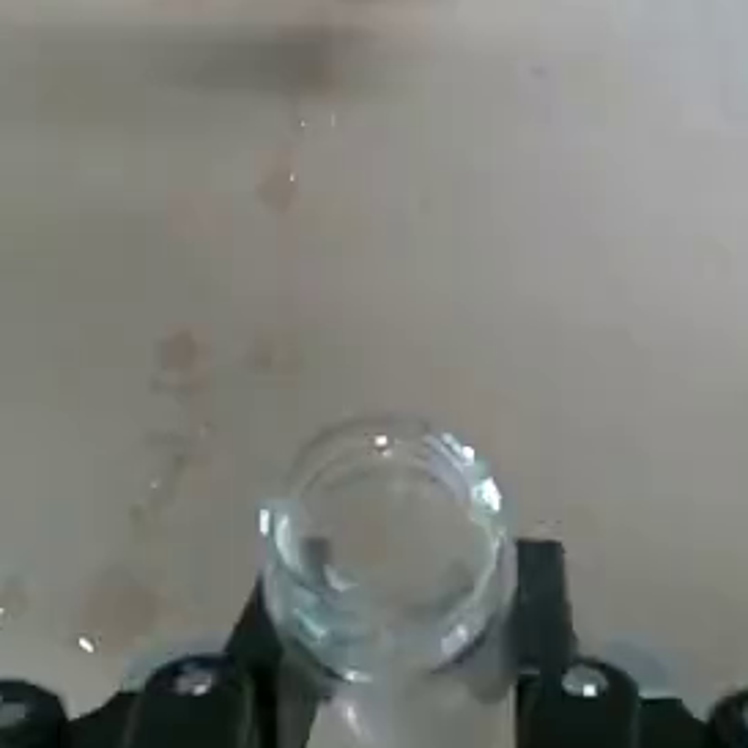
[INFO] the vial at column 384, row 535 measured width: 30 mm
